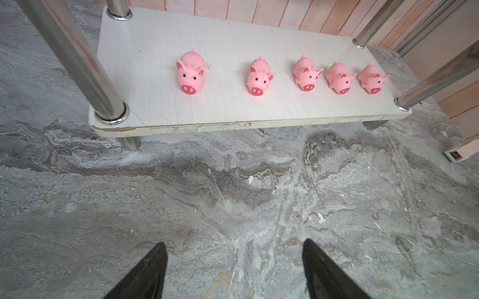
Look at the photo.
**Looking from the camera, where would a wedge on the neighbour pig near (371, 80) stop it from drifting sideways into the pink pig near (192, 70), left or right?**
left

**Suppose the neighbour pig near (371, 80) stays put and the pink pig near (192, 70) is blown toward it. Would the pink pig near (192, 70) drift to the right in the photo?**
yes

